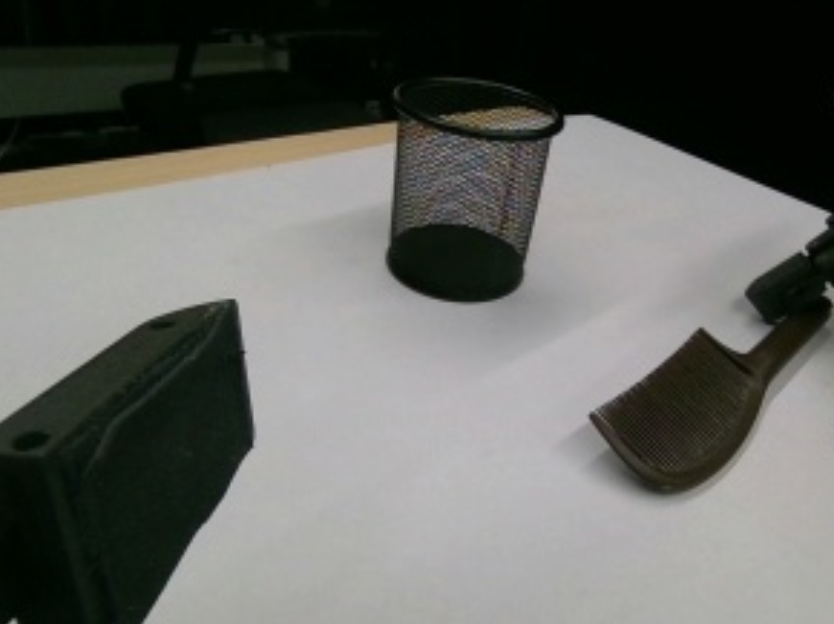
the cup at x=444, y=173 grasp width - 0.08 m
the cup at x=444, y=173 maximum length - 0.13 m
